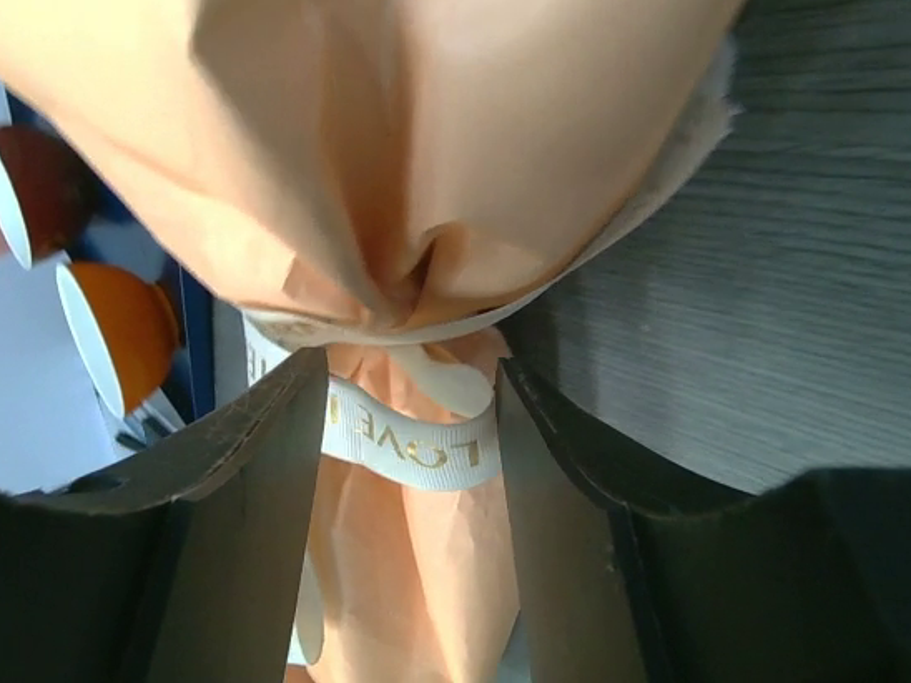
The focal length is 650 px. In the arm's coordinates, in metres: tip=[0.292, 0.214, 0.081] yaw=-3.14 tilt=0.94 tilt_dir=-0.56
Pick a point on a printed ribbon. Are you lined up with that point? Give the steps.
Printed ribbon: pixel (411, 449)
Where the gripper would land, going straight down: (430, 358)
Error right in the image: about 0.007 m (as if seen from straight overhead; perspective puts the point's pixel left of the landing spot)
Error up in the image: about -0.017 m
Image right, in the arm's axes = (cos(yaw), sin(yaw)) = (cos(-3.14), sin(-3.14)) = (-1.000, -0.002)
Image up, in the arm's axes = (-sin(yaw), cos(yaw)) = (0.002, -1.000)
Move = error right * image right + error up * image up = 0.007 * (-1.000, -0.002) + (-0.017) * (0.002, -1.000) = (-0.007, 0.017) m
Goal = tip + move = (0.292, 0.214) + (-0.007, 0.017) = (0.285, 0.231) m
Distance to move = sqrt((-0.007)^2 + 0.017^2) = 0.018 m
Lined up (within 0.02 m)? 0.018 < 0.02, so yes
